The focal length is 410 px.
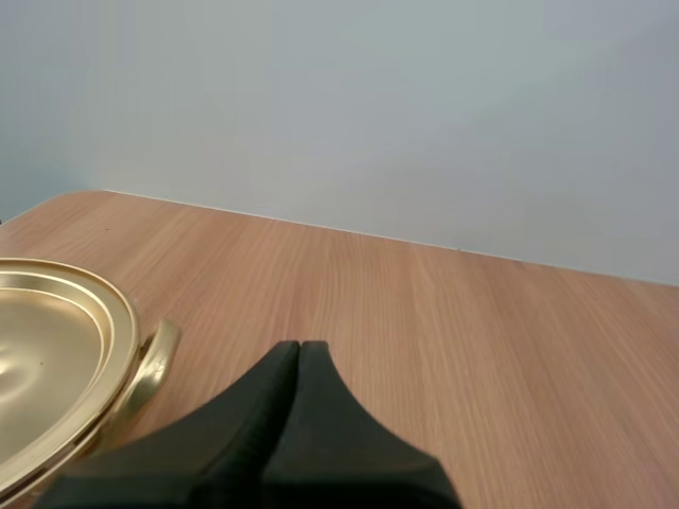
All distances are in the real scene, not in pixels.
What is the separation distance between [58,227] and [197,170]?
153mm

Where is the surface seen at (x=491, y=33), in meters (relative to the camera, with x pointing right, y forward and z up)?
(0.136, 0.383, 0.207)

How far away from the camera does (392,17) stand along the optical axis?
382mm

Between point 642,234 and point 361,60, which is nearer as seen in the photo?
point 361,60

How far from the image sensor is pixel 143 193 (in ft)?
1.645

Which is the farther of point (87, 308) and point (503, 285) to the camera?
point (503, 285)

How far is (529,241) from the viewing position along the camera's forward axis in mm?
495

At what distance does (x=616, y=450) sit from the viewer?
0.916ft

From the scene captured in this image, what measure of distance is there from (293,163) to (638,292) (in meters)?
0.427

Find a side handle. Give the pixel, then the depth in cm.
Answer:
(157,355), 18.4 cm

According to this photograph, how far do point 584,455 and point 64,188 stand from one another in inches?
23.66

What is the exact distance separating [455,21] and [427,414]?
0.344 m

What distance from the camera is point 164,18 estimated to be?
0.396m

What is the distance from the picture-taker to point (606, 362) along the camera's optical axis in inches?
14.15

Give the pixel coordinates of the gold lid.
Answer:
[48, 355]

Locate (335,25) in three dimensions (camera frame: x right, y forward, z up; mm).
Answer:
(-11, 389, 216)

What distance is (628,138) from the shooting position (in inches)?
16.73

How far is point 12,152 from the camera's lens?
48.6 cm

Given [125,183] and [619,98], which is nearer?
[619,98]
